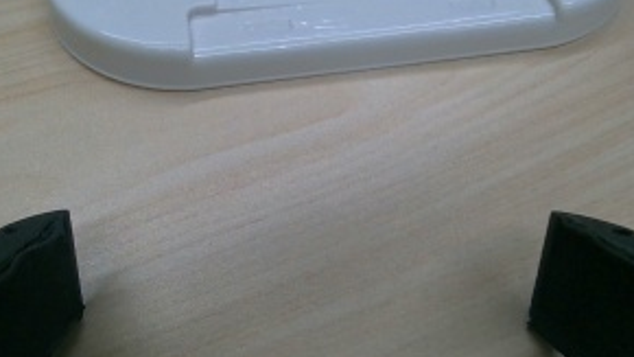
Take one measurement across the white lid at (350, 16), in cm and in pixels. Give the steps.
True size ≈ 14.5 cm
Edges: (55, 16), (611, 16)
Size in the image = 611 − 55 = 556 px
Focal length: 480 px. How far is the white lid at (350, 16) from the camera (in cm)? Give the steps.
Depth = focal length × true size / size in the image = 480 × 14.5 / 556 = 12.5 cm
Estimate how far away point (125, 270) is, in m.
0.101
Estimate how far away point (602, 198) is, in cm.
10.9
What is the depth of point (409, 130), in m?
0.117
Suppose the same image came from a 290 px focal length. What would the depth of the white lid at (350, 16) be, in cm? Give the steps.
Depth = focal length × true size / size in the image = 290 × 14.5 / 556 = 7.6 cm
